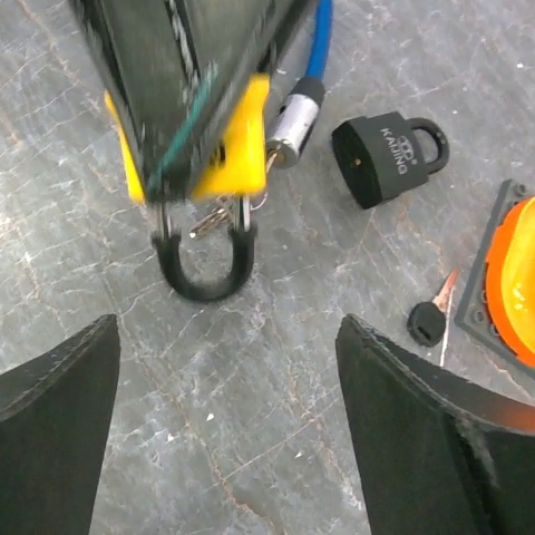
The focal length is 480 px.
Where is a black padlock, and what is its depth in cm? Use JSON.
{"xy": [381, 156], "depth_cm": 30.0}
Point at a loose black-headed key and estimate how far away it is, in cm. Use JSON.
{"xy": [428, 321], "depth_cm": 31.6}
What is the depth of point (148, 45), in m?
0.124
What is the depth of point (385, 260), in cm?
32.0
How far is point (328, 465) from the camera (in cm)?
27.9
